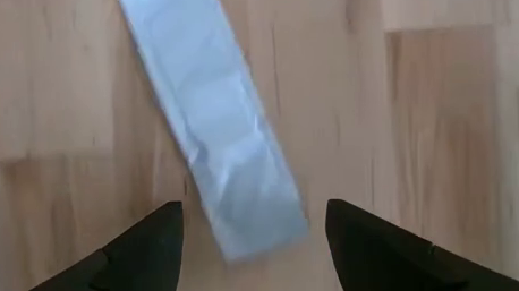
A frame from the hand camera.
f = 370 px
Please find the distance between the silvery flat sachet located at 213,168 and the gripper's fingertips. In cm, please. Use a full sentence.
The silvery flat sachet is located 1.9 cm from the end effector's fingertips.
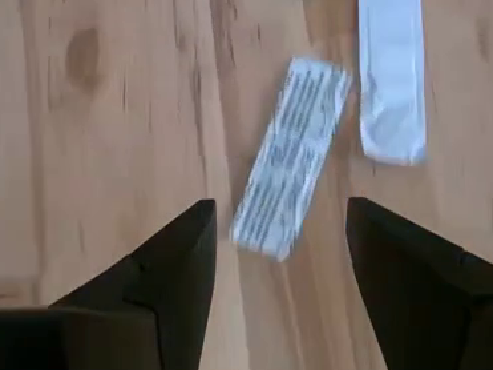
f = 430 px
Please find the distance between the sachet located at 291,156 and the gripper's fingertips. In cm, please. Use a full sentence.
The sachet located at 291,156 is located 8.4 cm from the end effector's fingertips.
